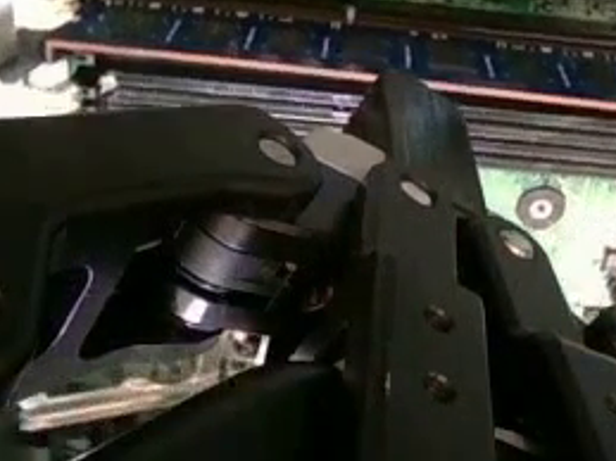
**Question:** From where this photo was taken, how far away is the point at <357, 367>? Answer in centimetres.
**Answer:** 8.5 cm

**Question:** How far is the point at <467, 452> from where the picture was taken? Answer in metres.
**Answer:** 0.076 m

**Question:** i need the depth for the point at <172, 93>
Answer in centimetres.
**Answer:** 21.1 cm

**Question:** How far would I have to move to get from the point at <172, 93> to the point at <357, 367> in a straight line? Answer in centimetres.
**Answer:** 13.8 cm

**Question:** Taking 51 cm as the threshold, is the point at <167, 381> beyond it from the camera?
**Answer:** No

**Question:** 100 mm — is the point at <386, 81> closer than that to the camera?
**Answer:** No

